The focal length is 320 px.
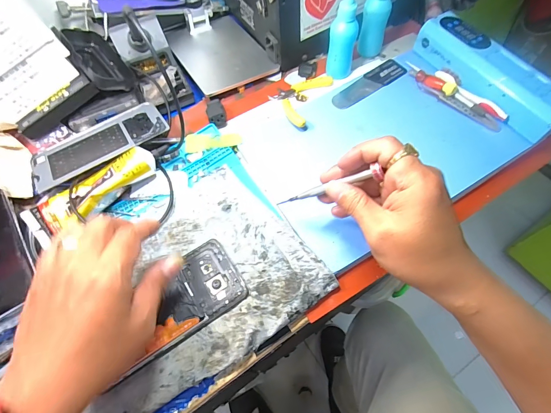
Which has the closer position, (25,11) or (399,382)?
(25,11)

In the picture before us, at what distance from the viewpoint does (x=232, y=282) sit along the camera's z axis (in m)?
0.323

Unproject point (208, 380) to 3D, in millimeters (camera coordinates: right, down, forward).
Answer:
(-63, 163, 300)

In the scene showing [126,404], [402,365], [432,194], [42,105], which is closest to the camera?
[432,194]

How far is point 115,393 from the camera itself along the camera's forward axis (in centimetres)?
28.9

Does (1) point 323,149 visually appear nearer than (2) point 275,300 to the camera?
No

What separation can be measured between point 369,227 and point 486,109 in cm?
27.6

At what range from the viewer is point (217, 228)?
35.9 cm

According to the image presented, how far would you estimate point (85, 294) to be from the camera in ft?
0.723

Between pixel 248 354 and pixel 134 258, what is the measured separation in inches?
5.64

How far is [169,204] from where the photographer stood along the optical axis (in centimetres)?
37.4

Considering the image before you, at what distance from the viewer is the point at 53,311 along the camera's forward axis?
217mm

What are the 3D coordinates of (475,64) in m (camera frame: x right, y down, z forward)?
(0.250, -0.177, 0.400)

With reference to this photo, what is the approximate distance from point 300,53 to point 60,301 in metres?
0.411

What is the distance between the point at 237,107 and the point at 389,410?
19.46 inches

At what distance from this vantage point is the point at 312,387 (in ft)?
3.264

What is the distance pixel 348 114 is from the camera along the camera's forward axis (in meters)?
0.422

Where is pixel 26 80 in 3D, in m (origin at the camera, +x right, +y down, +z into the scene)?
(-0.284, -0.143, 0.364)

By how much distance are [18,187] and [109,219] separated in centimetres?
20.2

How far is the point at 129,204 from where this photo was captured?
377 millimetres

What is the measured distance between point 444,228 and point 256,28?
0.398 metres

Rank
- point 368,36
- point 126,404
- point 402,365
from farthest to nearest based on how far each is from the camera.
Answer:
point 402,365
point 368,36
point 126,404

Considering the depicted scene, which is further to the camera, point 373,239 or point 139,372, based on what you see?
point 139,372
